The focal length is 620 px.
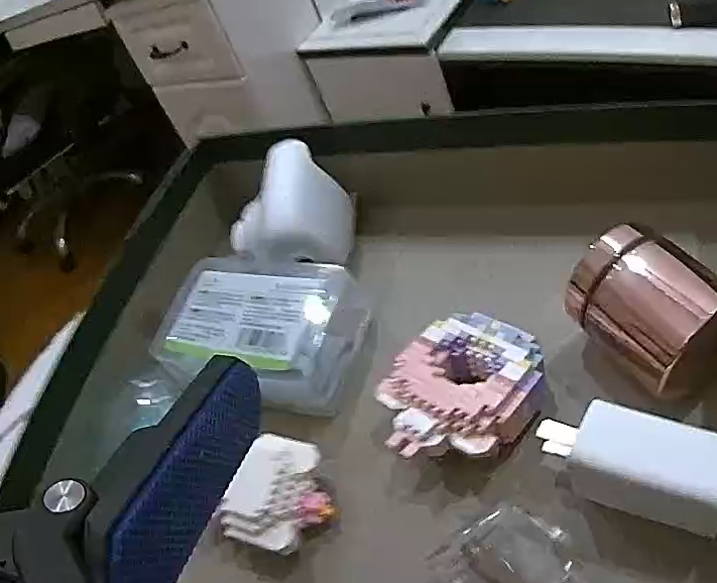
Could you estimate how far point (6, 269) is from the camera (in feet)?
6.44

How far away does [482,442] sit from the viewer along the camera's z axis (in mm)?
199

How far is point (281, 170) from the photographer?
285 millimetres

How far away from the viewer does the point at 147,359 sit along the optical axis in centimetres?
30.3

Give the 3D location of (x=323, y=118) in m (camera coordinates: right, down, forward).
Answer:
(-0.081, -0.356, 1.271)

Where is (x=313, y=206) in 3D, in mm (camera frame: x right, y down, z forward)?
(-21, -38, 282)

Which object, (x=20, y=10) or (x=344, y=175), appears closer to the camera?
(x=344, y=175)

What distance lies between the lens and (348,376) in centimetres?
26.4

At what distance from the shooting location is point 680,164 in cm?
23.1

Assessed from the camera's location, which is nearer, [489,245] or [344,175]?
[489,245]

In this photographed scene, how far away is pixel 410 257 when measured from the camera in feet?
0.97

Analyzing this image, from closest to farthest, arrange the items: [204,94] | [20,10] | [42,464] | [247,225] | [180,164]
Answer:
[42,464] → [247,225] → [180,164] → [204,94] → [20,10]

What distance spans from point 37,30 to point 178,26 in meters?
0.54

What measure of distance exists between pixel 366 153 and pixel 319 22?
1.02 m

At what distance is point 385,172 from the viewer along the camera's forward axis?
29.7 centimetres

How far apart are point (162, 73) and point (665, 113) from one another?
1130mm

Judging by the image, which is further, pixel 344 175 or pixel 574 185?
pixel 344 175

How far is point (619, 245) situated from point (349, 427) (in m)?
0.13

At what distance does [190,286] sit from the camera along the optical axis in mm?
289

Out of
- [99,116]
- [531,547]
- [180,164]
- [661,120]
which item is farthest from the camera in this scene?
[99,116]

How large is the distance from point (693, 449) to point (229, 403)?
122 mm

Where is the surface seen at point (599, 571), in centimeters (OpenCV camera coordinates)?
(7.0, 9.3, 17.5)
